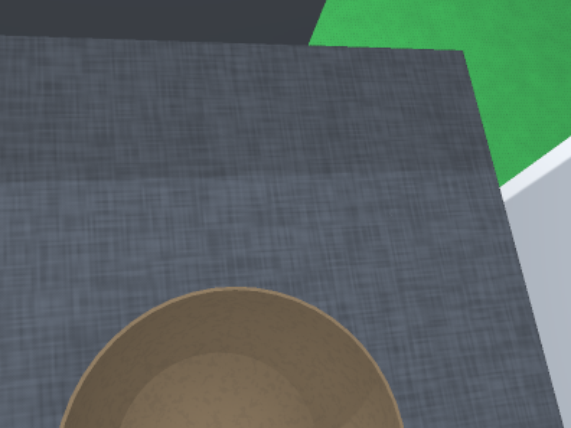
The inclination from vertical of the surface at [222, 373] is 90 deg.
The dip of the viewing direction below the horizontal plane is 63 deg.
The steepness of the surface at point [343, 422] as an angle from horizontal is 71 deg.
